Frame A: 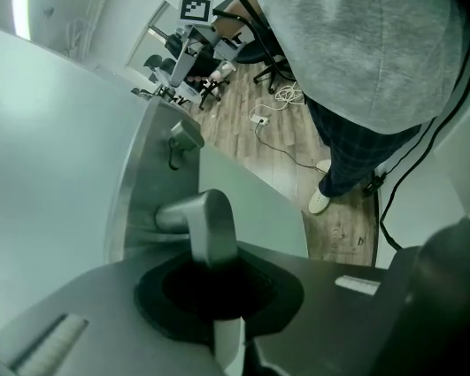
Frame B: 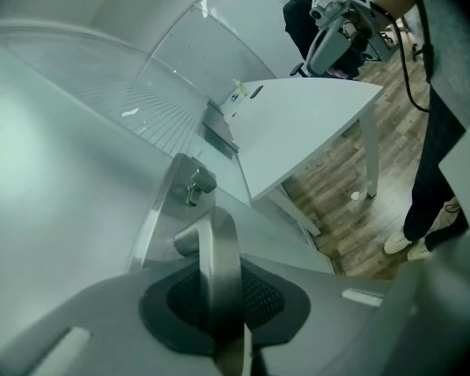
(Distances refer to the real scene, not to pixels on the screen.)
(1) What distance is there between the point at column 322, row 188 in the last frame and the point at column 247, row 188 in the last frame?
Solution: Looks like 0.8 m.
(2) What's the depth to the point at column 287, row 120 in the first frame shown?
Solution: Looks like 1.1 m.
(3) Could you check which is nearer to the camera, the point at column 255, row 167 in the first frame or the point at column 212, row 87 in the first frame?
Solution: The closer one is the point at column 255, row 167 in the first frame.
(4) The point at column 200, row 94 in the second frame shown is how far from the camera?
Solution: Roughly 1.6 m.
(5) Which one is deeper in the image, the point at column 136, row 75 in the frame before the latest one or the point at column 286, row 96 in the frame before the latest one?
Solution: Probably the point at column 136, row 75 in the frame before the latest one.
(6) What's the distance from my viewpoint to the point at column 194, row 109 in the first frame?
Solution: Approximately 2.1 m.
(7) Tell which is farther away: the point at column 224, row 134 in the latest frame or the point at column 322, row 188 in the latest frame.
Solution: The point at column 322, row 188 in the latest frame, by depth.
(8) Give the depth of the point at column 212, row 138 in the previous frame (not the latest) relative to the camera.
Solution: The camera is 1.6 m from the point at column 212, row 138 in the previous frame (not the latest).
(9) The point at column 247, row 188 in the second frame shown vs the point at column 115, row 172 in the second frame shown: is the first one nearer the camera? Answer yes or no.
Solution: No
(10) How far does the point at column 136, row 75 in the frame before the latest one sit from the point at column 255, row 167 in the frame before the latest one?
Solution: approx 3.8 m
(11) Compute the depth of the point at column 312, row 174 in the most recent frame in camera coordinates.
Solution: 1.1 m.
